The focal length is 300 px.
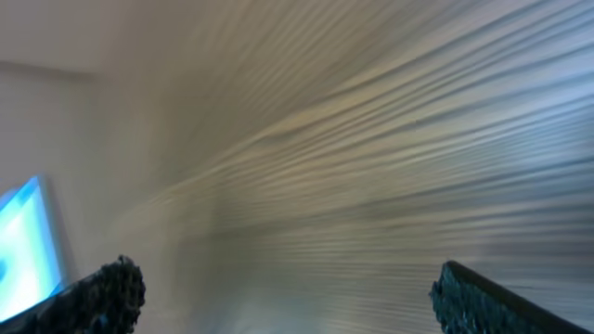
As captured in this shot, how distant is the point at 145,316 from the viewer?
0.525 m

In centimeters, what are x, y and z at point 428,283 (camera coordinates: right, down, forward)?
(7.0, 6.1, 15.5)

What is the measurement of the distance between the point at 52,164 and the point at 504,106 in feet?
2.938

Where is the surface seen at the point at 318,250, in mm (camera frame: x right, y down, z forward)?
(17, 60, 210)

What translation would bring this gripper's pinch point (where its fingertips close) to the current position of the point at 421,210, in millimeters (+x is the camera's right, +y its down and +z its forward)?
(67, -12, 62)

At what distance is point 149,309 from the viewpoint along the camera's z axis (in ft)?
1.651

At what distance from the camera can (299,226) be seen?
223 millimetres

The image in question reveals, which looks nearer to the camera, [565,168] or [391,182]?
[565,168]

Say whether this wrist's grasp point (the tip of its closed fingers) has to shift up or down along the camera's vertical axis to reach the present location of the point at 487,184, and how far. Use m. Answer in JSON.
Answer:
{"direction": "up", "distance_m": 0.027}

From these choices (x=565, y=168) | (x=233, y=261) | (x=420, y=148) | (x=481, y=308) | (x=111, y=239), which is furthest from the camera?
(x=111, y=239)

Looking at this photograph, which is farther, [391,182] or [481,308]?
[391,182]

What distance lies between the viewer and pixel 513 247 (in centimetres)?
12.8

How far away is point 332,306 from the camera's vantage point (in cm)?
20.4

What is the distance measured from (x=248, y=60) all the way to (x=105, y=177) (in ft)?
2.050

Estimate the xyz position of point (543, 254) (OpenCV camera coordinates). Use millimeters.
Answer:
(101, 36, 121)

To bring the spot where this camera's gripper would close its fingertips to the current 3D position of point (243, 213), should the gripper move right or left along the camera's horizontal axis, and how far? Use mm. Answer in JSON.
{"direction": "left", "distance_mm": 46}

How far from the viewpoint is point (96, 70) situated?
736mm

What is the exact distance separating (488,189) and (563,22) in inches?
2.75

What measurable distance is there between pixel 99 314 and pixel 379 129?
5.88 inches

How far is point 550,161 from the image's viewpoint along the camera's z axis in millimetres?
118

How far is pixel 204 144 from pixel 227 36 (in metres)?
0.113

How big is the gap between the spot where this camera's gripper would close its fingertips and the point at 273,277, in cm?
16.6

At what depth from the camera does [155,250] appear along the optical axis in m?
0.466

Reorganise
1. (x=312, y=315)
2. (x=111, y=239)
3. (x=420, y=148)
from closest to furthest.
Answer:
(x=420, y=148), (x=312, y=315), (x=111, y=239)

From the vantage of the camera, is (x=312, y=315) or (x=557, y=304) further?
(x=312, y=315)

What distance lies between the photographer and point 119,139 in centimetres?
60.0

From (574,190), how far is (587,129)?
2.3 centimetres
